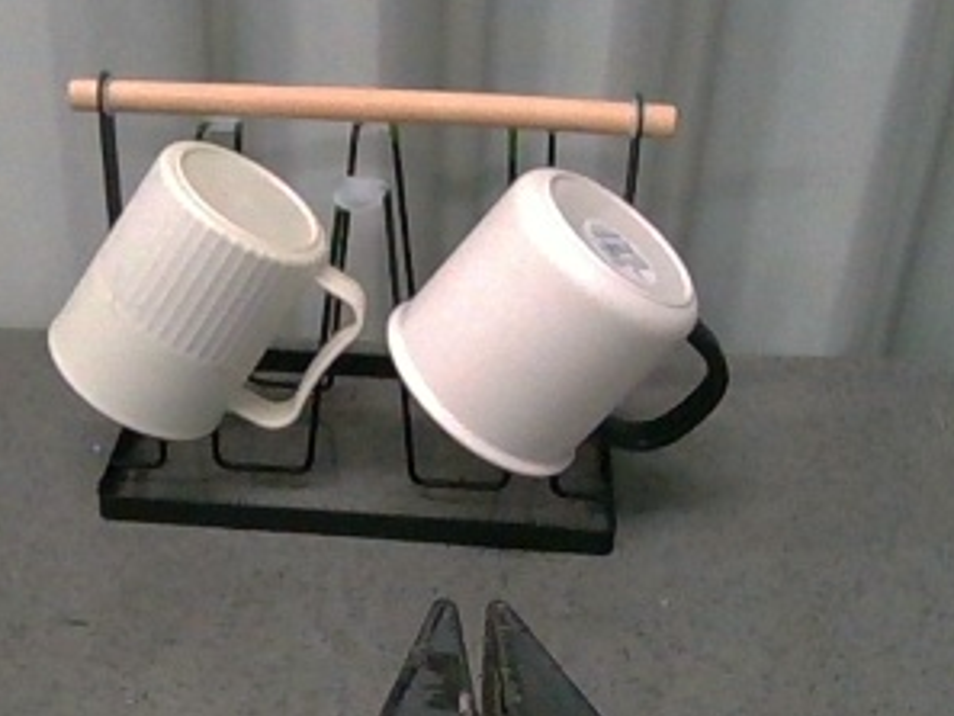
Width across the mug at x=557, y=313, please. Reply in plain English.
Measured across, the mug at x=557, y=313 comes to 111 mm.
